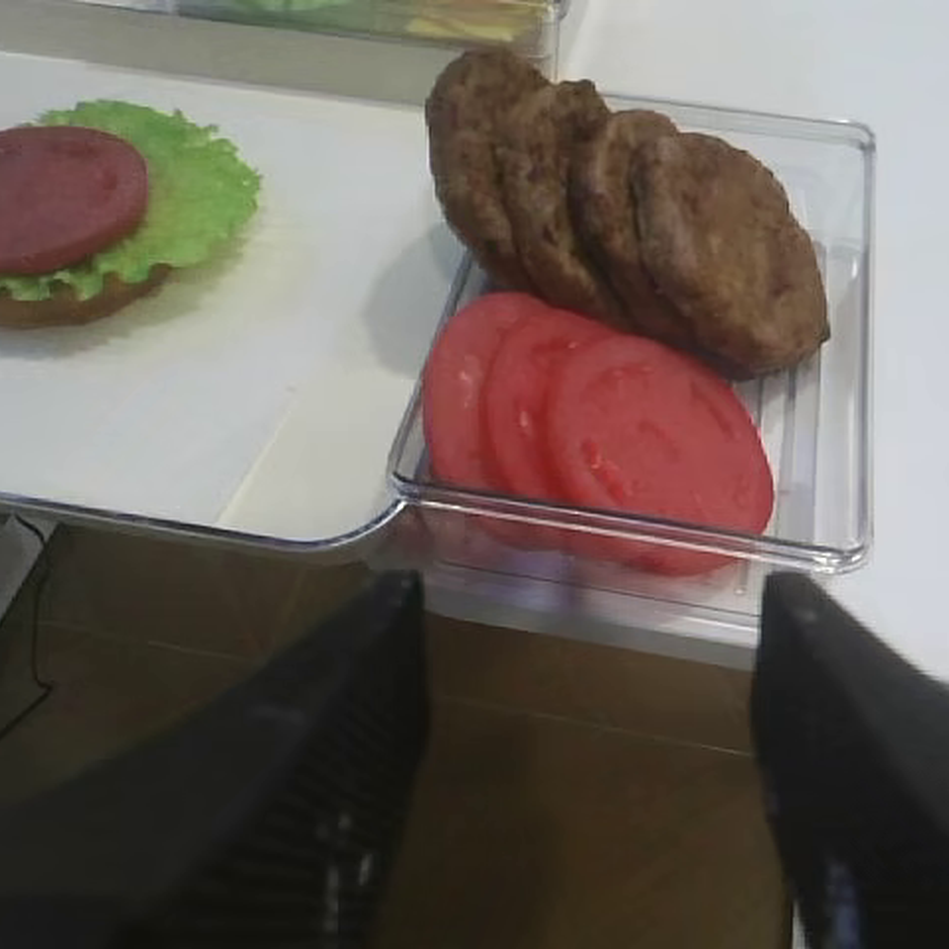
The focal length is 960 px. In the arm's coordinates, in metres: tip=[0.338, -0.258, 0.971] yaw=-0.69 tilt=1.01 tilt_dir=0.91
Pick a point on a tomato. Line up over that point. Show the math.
Tomato: pixel (651, 435)
Where the gripper would land: (616, 901)
Gap right in the picture ≈ 0.013 m
Gap up in the picture ≈ 0.124 m
Picture right, in the arm's axes = (cos(yaw), sin(yaw)) = (cos(-0.69), sin(-0.69)) = (0.771, -0.637)
Picture up, in the arm's axes = (-sin(yaw), cos(yaw)) = (0.637, 0.771)
Move = gap right * picture right + gap up * picture up = 0.013 * (0.771, -0.637) + 0.124 * (0.637, 0.771) = (0.089, 0.087) m
Target = tip + move = (0.338, -0.258) + (0.089, 0.087) = (0.427, -0.171) m
Length of the move = sqrt(0.089^2 + 0.087^2) = 0.124 m
Lined up before moving (within 0.02 m)? 0.124 >= 0.02, so no
